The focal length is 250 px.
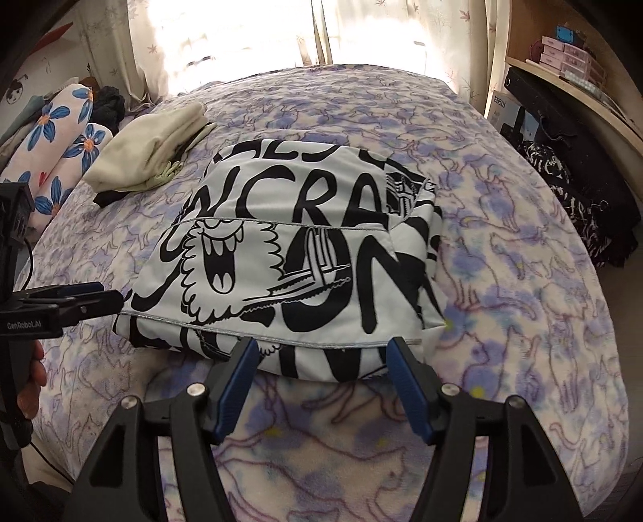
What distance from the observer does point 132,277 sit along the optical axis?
0.273m

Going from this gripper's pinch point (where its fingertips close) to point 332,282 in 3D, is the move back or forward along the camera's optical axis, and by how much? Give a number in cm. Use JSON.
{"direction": "forward", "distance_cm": 6.4}

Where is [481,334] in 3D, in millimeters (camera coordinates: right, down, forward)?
(151, 55, 196)

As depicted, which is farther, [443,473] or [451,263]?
[451,263]

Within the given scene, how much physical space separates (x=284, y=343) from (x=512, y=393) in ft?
0.689

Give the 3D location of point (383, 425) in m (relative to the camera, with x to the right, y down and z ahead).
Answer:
(0.049, 0.117, 0.166)

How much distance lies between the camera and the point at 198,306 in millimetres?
174

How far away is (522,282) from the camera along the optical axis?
0.734 feet

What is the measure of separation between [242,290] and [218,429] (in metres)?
0.137

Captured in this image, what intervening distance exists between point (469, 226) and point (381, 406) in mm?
243

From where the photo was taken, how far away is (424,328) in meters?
0.171

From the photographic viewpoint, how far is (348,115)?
1.542 feet

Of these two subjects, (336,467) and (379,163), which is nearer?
(336,467)

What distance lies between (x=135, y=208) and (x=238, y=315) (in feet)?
1.330

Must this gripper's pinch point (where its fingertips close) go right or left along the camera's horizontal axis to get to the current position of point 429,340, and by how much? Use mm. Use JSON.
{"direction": "right", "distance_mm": 78}

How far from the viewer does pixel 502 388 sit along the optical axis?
16.2cm

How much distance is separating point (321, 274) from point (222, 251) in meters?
0.089

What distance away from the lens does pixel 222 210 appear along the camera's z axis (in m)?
0.221

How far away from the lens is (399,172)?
264mm

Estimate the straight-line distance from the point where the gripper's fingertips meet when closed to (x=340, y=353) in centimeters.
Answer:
4.0

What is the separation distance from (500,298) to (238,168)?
0.329 m

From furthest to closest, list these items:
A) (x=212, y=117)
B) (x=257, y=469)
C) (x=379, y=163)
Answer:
1. (x=212, y=117)
2. (x=379, y=163)
3. (x=257, y=469)

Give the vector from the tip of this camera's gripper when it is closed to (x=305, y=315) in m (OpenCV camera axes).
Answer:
(-0.014, -0.008, 0.051)

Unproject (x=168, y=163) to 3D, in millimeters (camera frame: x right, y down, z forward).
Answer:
(-330, -245, 416)

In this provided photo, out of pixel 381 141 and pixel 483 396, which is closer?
pixel 483 396

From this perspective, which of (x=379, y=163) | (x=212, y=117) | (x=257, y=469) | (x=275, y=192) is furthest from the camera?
(x=212, y=117)

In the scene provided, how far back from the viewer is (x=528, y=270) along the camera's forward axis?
0.232 meters
